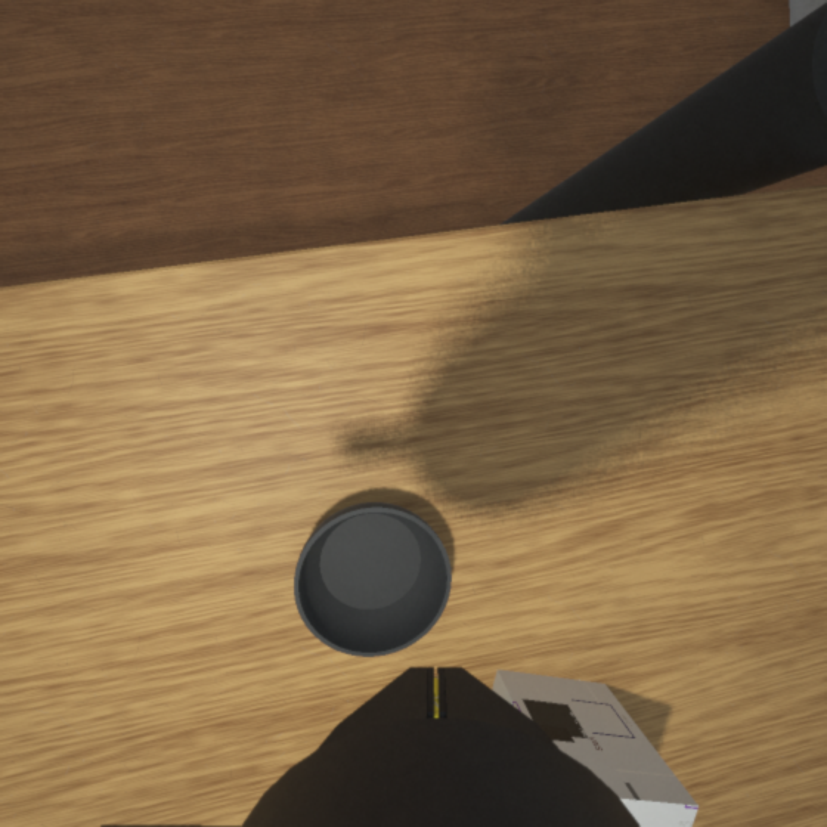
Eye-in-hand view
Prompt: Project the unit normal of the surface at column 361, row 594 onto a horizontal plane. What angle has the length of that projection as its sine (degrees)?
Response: 0

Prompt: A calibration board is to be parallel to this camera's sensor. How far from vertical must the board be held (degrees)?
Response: 78

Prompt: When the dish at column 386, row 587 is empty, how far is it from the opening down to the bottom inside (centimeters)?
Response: 2.8

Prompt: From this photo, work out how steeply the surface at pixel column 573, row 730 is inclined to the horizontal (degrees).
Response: 90

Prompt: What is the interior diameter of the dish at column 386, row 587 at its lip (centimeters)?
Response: 8.1

